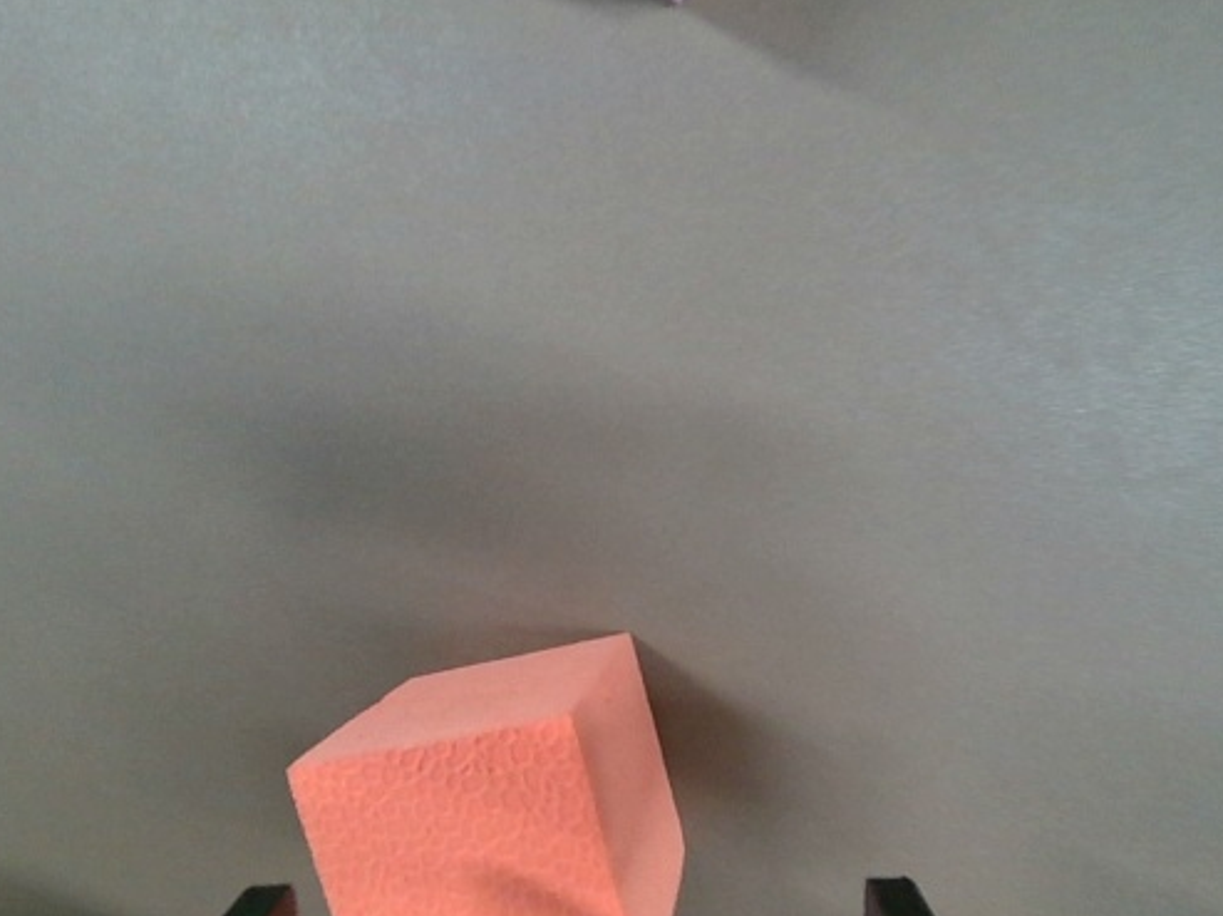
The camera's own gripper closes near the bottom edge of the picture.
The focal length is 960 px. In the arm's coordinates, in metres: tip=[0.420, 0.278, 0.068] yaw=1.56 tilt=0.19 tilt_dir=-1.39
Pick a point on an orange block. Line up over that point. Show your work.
Orange block: at (489, 870)
Going straight down, the gripper lands at: (593, 877)
Offset right in the image ≈ -0.019 m
Offset up in the image ≈ 0.001 m
Image right, in the arm's axes = (cos(yaw), sin(yaw)) = (cos(1.56), sin(1.56)) = (0.011, 1.000)
Image up, in the arm's axes = (-sin(yaw), cos(yaw)) = (-1.000, 0.011)
Move = offset right · image right + offset up · image up = -0.019 · (0.011, 1.000) + 0.001 · (-1.000, 0.011) = (-0.001, -0.019) m
Target = tip + move = (0.420, 0.278) + (-0.001, -0.019) = (0.419, 0.259) m
Distance to move = √((-0.001)² + (-0.019)²) = 0.019 m
Lined up before moving (within 0.02 m)? 0.019 < 0.02, so yes
